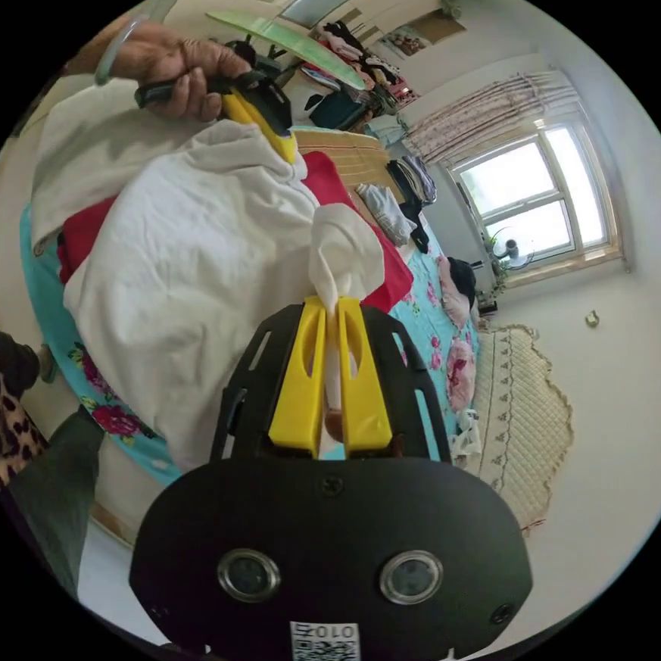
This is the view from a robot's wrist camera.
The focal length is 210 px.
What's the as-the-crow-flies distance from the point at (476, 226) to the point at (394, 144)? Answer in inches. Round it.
~60 in
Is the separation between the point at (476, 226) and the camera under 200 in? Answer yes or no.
Yes
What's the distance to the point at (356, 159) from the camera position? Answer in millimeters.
~1148 mm
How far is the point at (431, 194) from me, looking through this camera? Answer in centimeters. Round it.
~144 cm
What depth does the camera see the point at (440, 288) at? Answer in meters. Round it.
~1.63 m
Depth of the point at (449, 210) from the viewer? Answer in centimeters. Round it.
~232 cm
